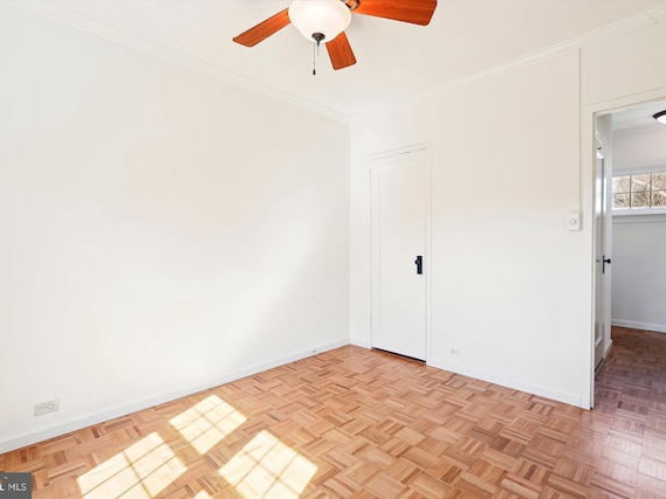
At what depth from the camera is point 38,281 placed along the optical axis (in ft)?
7.11

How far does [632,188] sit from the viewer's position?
5066mm

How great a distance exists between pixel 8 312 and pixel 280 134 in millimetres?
2545

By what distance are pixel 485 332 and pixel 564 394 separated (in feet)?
2.33

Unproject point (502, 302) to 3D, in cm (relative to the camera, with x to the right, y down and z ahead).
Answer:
(146, 45, 309)

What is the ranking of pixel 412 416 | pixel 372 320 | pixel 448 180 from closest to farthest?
pixel 412 416 < pixel 448 180 < pixel 372 320

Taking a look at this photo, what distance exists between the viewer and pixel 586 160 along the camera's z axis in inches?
104

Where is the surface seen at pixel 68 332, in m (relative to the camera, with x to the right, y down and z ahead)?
(-1.74, 0.54, 2.28)

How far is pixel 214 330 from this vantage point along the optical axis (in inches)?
119

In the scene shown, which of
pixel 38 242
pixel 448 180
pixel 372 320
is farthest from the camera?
pixel 372 320

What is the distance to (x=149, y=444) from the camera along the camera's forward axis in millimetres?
2169

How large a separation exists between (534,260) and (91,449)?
11.1 ft

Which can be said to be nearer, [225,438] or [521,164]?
[225,438]

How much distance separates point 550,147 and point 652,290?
351 centimetres

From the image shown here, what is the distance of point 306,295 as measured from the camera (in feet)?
12.5

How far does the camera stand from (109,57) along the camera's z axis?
2431 millimetres

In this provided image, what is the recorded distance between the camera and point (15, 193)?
6.85ft

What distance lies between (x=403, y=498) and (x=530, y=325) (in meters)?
1.84

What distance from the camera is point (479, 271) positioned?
3217 mm

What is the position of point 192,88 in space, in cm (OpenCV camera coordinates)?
(-115, -132, 286)

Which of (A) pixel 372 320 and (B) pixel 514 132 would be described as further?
(A) pixel 372 320

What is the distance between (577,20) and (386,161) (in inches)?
76.0
